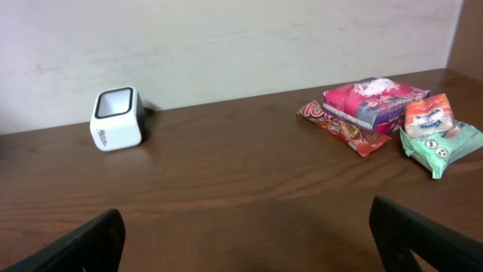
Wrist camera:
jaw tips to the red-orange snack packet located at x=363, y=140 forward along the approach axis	267 mm.
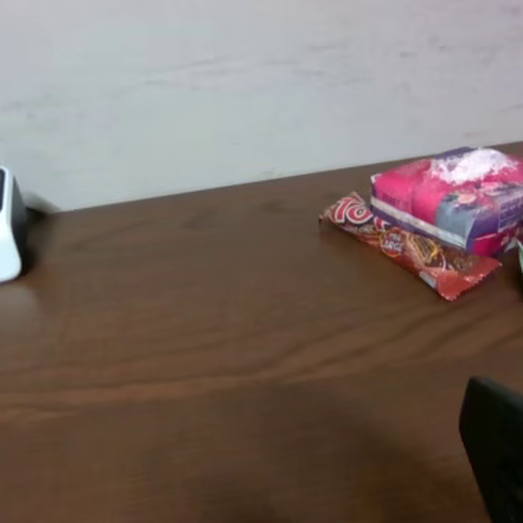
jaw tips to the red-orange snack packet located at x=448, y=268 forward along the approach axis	266 mm.
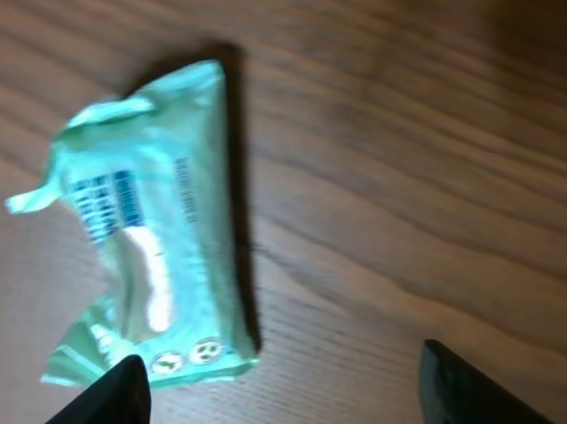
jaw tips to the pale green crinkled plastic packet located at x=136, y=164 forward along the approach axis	58 mm.
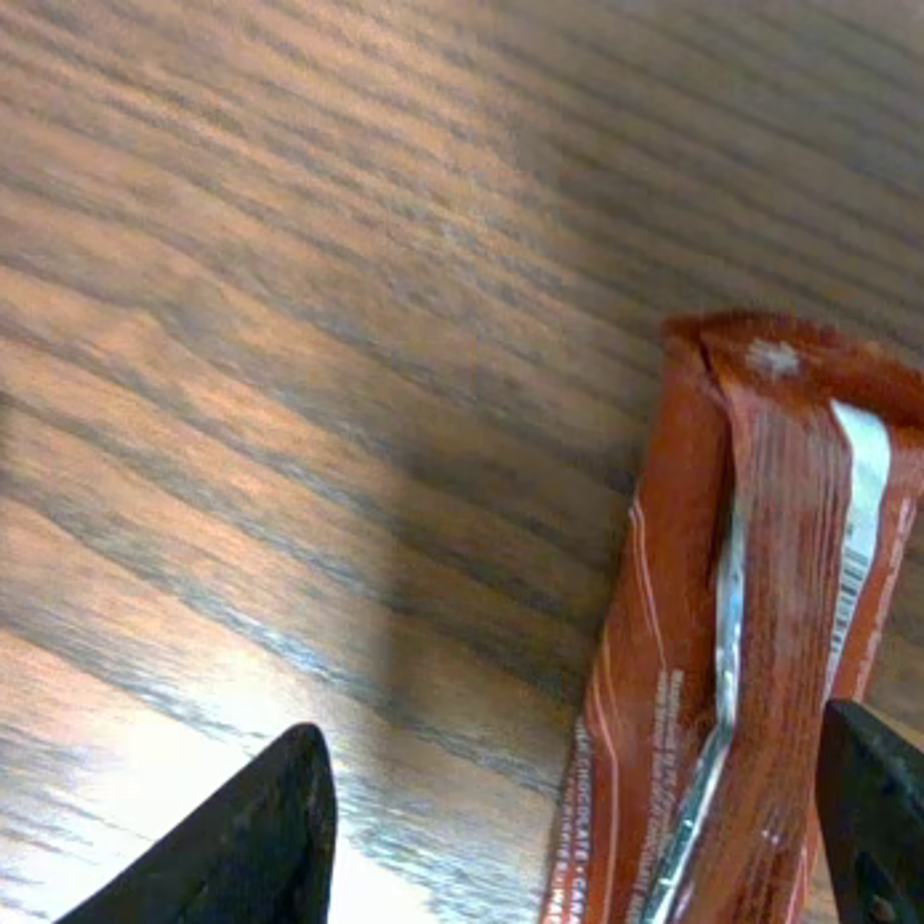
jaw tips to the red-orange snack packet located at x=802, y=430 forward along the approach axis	40 mm.
